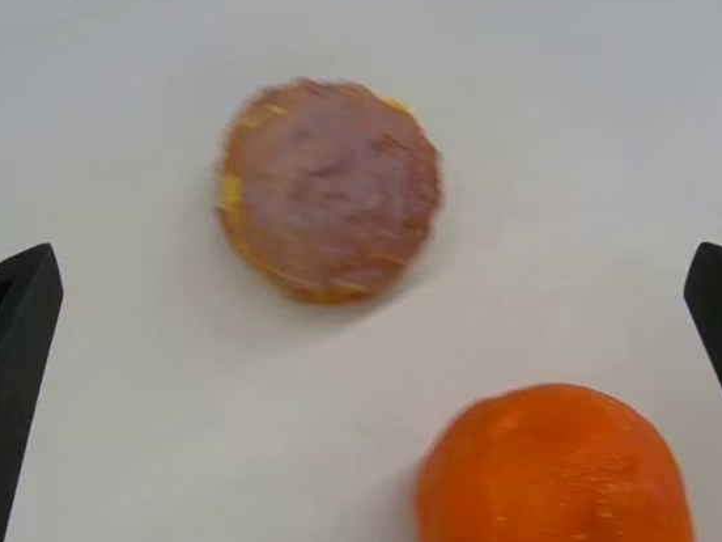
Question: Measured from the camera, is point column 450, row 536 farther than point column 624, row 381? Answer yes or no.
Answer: No

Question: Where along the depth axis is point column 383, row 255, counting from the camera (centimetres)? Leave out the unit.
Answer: 27.1

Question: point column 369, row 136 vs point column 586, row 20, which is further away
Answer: point column 586, row 20

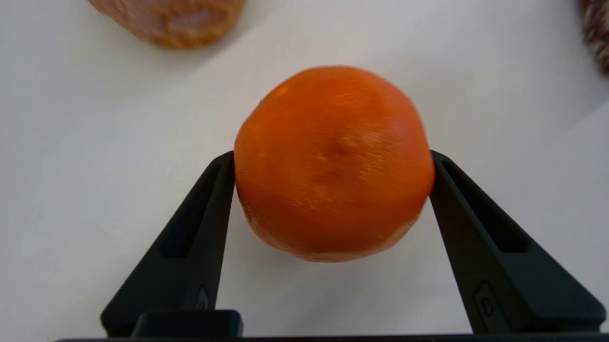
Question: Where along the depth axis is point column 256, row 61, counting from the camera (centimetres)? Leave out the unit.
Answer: 15.7

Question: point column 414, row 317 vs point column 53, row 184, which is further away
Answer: point column 414, row 317

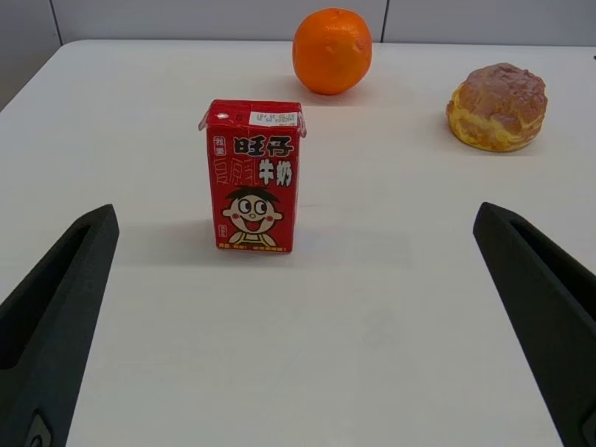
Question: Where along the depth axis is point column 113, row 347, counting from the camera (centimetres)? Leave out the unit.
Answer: 23.4

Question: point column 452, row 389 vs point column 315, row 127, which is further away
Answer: point column 315, row 127

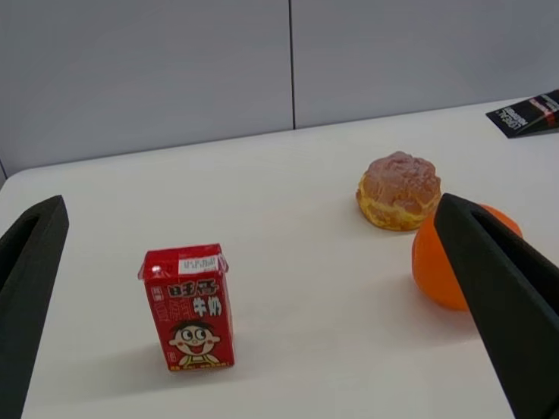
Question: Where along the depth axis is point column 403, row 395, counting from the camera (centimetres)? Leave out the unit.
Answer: 31.8

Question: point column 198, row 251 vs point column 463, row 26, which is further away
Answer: point column 463, row 26

